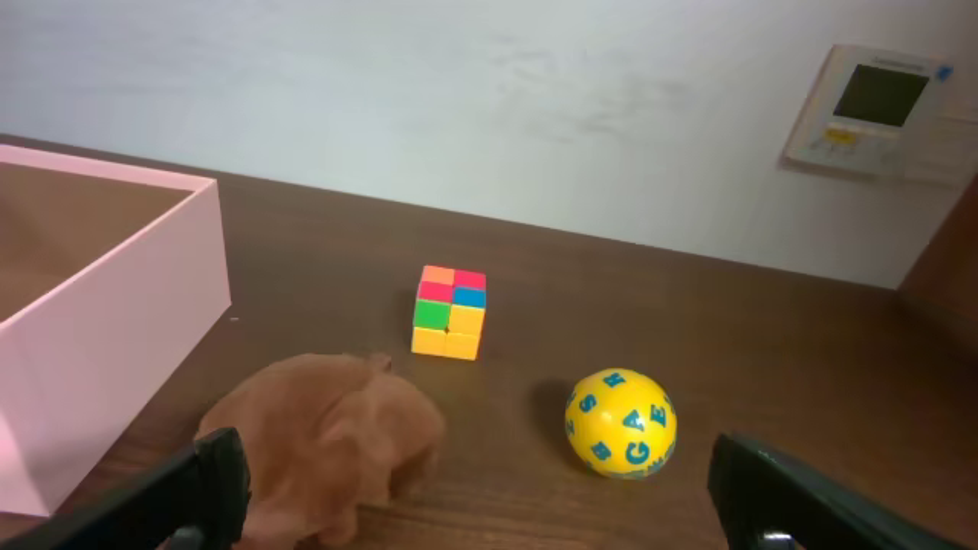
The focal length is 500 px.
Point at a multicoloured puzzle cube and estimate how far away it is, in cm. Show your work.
Location: (450, 306)
Endpoints: (443, 355), (456, 269)
Size in pixels = √((456 - 443)² + (355 - 269)²) = 87 px
Physical size ≈ 6.6 cm
Distance = focal length · physical size / size in pixels = 500 · 6.6 / 87 = 37.9 cm
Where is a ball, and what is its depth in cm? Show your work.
Location: (619, 414)
Endpoints: (566, 423), (676, 423)
Size in pixels = 676 - 566 = 110 px
Physical size ≈ 6.2 cm
Distance = focal length · physical size / size in pixels = 500 · 6.2 / 110 = 28.2 cm
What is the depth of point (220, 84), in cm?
55.8
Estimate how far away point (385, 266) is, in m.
0.477
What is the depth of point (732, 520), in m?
0.088
